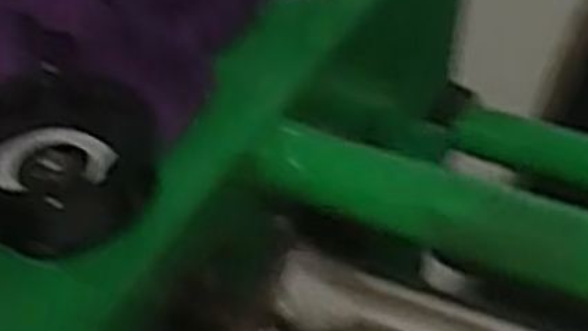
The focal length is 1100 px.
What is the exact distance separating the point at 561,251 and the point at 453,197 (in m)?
0.059

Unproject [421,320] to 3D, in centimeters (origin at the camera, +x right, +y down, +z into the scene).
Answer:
(6.1, 7.5, 54.3)

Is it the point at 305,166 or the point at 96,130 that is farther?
the point at 305,166

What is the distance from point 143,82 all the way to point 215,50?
67 mm

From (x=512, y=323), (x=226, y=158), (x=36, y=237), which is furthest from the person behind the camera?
(x=226, y=158)

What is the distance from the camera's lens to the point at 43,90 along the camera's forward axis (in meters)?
0.520

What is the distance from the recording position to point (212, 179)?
0.577 metres

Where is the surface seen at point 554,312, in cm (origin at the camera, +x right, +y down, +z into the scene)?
(12.1, 6.8, 52.7)

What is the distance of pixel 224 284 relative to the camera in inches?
21.94

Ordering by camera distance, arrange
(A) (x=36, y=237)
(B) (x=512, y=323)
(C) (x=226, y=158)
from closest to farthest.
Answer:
(A) (x=36, y=237)
(B) (x=512, y=323)
(C) (x=226, y=158)

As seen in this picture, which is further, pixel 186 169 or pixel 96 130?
pixel 186 169

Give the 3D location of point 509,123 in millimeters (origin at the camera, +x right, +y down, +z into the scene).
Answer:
(165, -32, 861)

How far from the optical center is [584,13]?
130.7 centimetres

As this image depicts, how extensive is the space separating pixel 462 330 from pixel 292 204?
109 millimetres

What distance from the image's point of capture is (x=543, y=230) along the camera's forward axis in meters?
0.537

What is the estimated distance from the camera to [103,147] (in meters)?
0.500

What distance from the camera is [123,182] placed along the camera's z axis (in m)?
0.494

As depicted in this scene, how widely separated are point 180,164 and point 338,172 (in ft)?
0.269

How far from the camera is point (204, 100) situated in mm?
595

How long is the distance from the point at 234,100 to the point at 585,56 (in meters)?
0.832

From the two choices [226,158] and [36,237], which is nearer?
[36,237]

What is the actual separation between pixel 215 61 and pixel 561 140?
352mm

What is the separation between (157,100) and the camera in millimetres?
539
